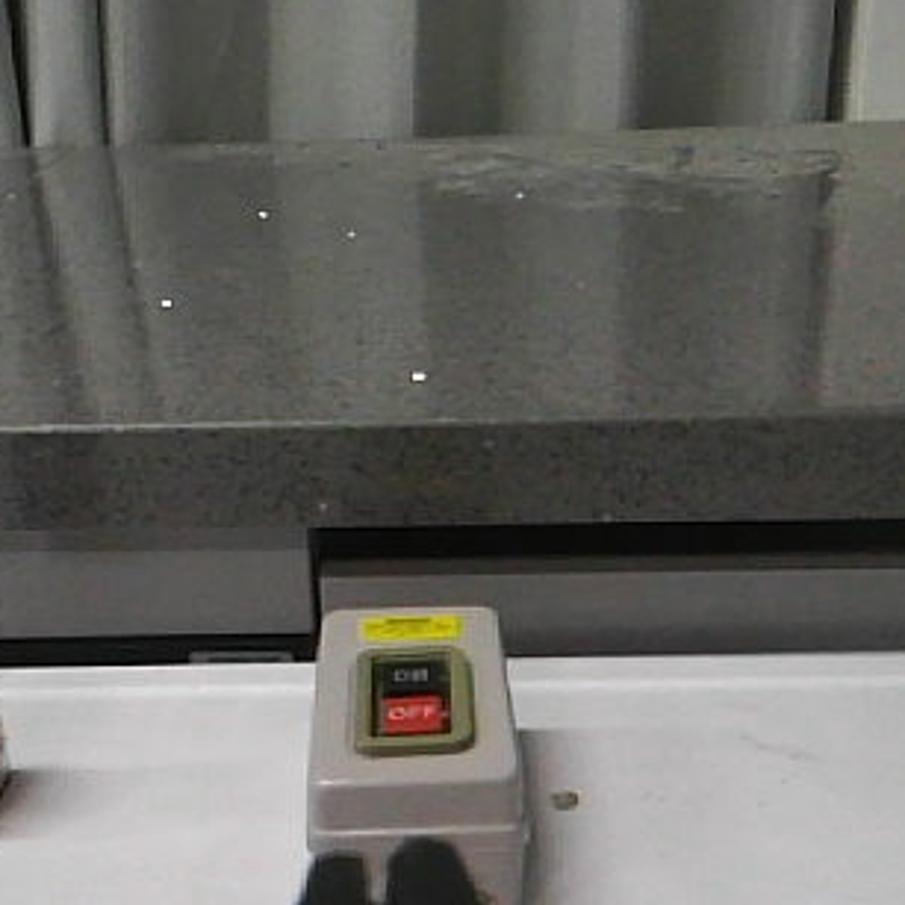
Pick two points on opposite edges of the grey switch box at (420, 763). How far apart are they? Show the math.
Actual size ≈ 5.6 cm
Edge pixels: (311, 763), (520, 763)
Size in pixels = 520 − 311 = 209 px
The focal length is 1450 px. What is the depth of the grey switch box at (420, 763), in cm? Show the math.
Distance from the camera = focal length × actual size ÷ size in pixels = 1450 × 5.6 ÷ 209 = 38.9 cm
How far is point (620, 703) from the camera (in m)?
0.502
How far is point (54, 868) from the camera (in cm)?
43.0
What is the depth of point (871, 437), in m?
0.482
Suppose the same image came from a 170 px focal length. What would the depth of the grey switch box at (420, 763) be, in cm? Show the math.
Distance from the camera = focal length × actual size ÷ size in pixels = 170 × 5.6 ÷ 209 = 4.6 cm
